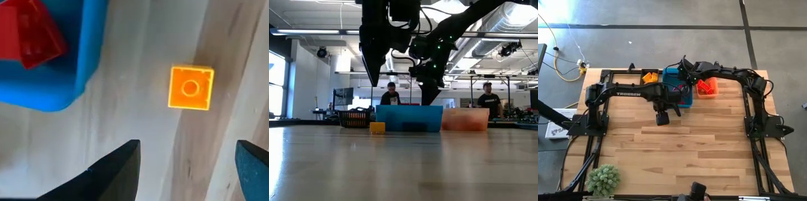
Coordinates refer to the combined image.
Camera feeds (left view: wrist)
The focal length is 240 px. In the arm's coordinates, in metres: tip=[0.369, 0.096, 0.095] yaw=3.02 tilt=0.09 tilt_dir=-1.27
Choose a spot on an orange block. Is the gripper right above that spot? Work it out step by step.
Orange block: at (190, 88)
Where the gripper would land: (187, 105)
Offset right in the picture ≈ 0.002 m
Offset up in the picture ≈ 0.013 m
Picture right, in the arm's axes = (cos(yaw), sin(yaw)) = (cos(3.02), sin(3.02)) = (-0.993, 0.121)
Picture up, in the arm's axes = (-sin(yaw), cos(yaw)) = (-0.121, -0.993)
Move = offset right * picture right + offset up * picture up = 0.002 * (-0.993, 0.121) + 0.013 * (-0.121, -0.993) = (-0.004, -0.013) m
Goal = tip + move = (0.369, 0.096) + (-0.004, -0.013) = (0.365, 0.083) m
Distance to move = sqrt((-0.004)^2 + (-0.013)^2) = 0.014 m
Lined up (within 0.02 m)? 0.014 < 0.02, so yes
